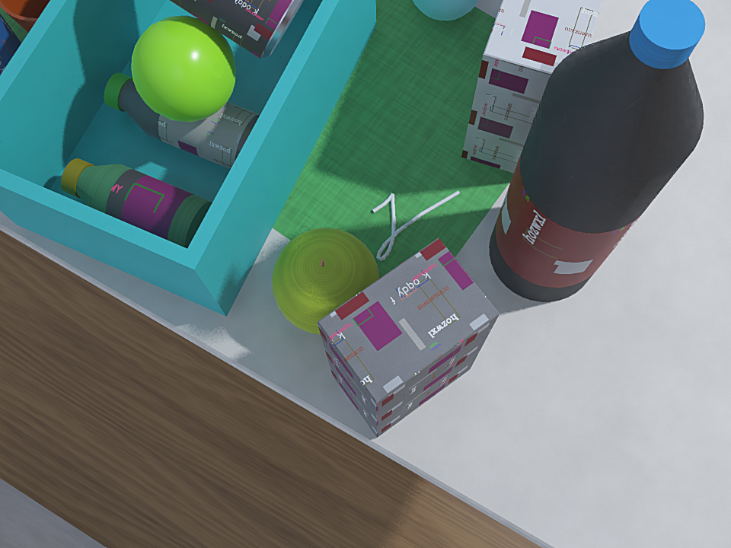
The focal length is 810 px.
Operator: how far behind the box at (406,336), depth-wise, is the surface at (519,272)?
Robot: 13.8 cm more distance.
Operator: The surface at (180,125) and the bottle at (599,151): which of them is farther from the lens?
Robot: The surface at (180,125) sits farther back.
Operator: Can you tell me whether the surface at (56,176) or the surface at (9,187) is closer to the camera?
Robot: The surface at (9,187), by the look of it.
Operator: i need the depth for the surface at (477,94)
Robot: About 59.4 cm from the camera.
